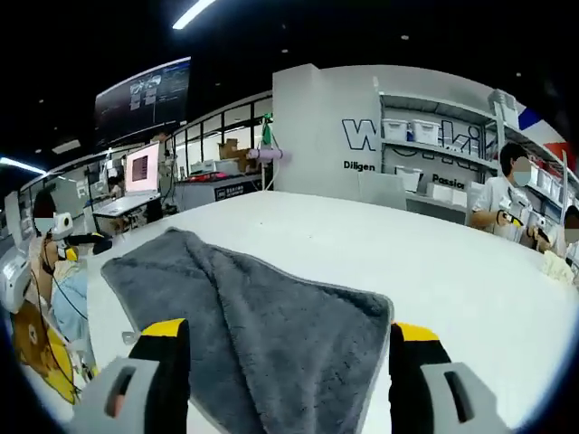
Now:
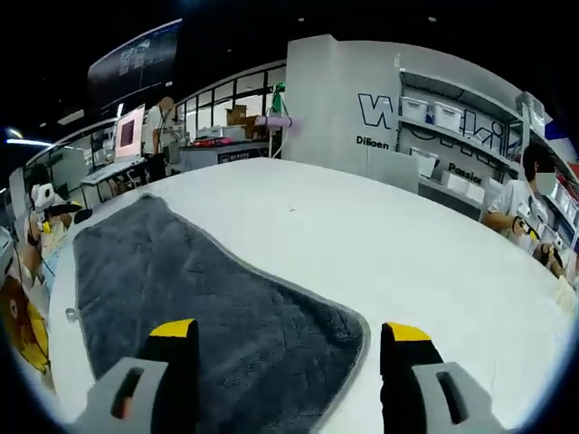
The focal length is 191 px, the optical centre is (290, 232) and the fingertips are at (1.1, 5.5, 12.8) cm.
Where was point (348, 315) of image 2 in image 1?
[378, 296]
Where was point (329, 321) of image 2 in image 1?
[365, 302]
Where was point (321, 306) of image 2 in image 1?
[358, 294]
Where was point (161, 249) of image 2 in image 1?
[216, 274]
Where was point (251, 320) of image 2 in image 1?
[309, 312]
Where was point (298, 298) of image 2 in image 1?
[340, 293]
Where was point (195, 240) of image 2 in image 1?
[246, 264]
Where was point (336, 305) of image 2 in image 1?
[368, 292]
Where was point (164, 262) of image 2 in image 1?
[224, 284]
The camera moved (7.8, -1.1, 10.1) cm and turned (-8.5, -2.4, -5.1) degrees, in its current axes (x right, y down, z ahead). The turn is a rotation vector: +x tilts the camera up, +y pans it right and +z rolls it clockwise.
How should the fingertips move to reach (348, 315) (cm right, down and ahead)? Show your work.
Same point in image 1: (378, 296)
Lens distortion: too large to triangulate
Depth by eye: about 18.4 cm
Right of the camera: about 6.2 cm
Down from the camera: about 8.9 cm
Offset = (right, down, depth) - fingertips = (6.2, 8.9, 18.4) - (1.1, 5.5, 12.8) = (5.1, 3.4, 5.6) cm
Is that point where the fingertips would close? no
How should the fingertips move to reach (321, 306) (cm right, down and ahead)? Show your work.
Same point in image 1: (358, 294)
Lens distortion: too large to triangulate
Depth by eye: about 19.8 cm
Right of the camera: about 3.4 cm
Down from the camera: about 8.2 cm
Offset = (right, down, depth) - fingertips = (3.4, 8.2, 19.8) - (1.1, 5.5, 12.8) = (2.3, 2.7, 7.0) cm
Is that point where the fingertips would close? no
